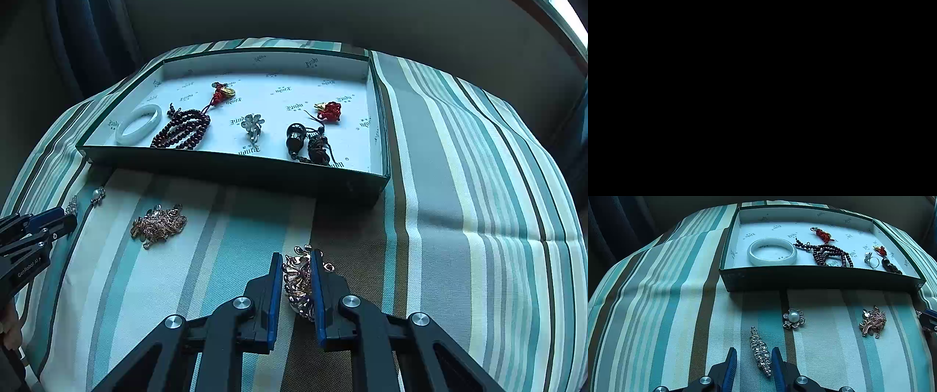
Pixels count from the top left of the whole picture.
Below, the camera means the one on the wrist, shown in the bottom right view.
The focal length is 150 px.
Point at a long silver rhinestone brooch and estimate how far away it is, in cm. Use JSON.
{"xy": [761, 351], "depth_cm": 12.3}
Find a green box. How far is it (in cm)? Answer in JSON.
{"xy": [815, 281], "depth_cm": 14.7}
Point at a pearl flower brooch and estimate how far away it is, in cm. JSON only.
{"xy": [794, 319], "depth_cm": 13.7}
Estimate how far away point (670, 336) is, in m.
0.144
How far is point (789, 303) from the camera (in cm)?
15.4
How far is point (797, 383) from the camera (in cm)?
7.4
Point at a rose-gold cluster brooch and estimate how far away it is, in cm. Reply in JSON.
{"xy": [873, 321], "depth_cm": 12.7}
